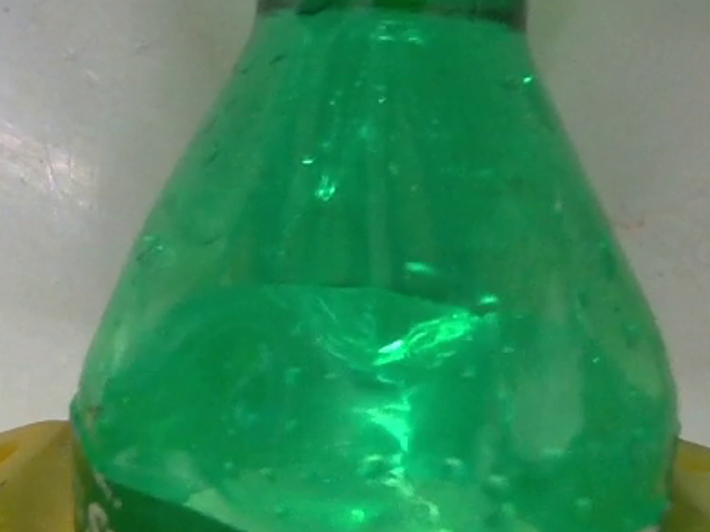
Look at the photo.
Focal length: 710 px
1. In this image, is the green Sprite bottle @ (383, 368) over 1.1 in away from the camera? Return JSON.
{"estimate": true}
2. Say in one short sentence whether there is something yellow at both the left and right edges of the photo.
Yes, something yellow shows at both the left and right edges.
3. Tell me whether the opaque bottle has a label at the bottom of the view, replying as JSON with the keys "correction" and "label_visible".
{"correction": "The bottle is see-through, not opaque.", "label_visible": true}
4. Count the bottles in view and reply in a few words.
Just one bottle.
